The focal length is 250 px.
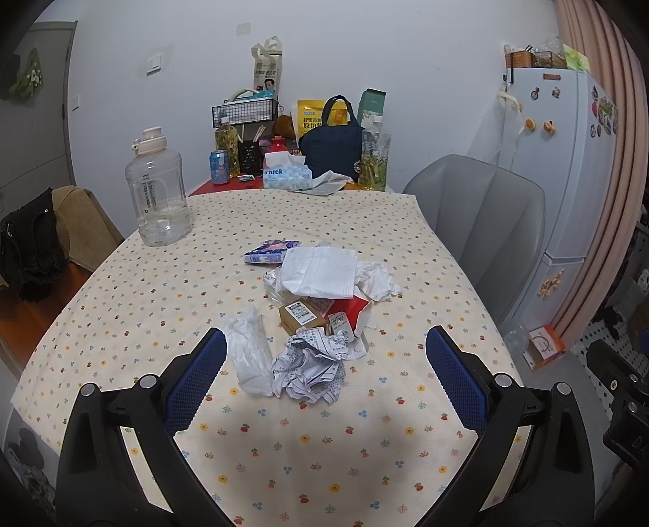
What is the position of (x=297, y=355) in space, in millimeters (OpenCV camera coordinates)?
(-21, 75, 186)

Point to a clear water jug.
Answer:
(157, 194)

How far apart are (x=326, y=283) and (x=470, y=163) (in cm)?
71.2

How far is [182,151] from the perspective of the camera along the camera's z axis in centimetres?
100.4

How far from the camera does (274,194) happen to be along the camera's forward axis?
644 mm

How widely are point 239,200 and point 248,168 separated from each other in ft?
1.181

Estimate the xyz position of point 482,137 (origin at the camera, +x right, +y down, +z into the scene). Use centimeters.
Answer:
(81.2, -62.6, 98.3)

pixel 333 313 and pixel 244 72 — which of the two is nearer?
pixel 333 313

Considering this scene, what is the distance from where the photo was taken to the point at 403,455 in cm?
15.1

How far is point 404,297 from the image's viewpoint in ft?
1.069

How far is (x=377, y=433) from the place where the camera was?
17.1 centimetres

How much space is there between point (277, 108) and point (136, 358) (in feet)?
3.373

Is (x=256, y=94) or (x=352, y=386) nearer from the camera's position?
(x=352, y=386)

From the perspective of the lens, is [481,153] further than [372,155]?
Yes

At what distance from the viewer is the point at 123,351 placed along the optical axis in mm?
212

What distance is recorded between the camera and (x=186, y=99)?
2.843 ft

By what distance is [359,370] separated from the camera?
0.229 m

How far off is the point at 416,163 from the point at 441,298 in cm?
98.5
